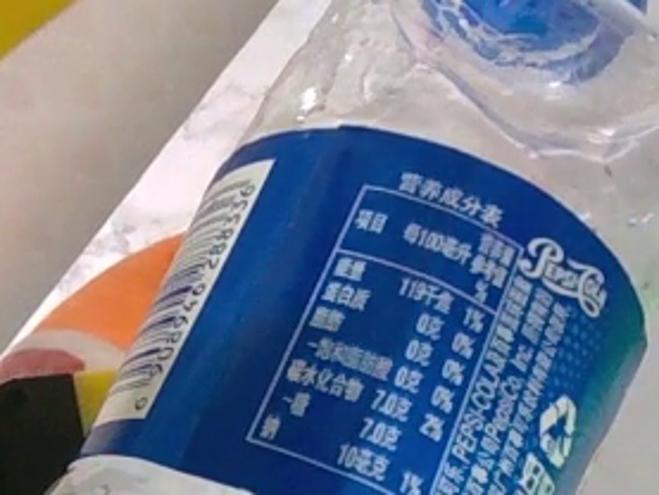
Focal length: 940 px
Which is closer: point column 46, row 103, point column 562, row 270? point column 562, row 270
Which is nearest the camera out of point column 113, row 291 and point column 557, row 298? point column 557, row 298
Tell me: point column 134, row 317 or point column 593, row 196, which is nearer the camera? point column 593, row 196
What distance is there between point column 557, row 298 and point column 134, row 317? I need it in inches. 13.2
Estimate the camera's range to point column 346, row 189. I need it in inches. 3.8
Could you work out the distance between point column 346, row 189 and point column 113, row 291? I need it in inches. 13.7
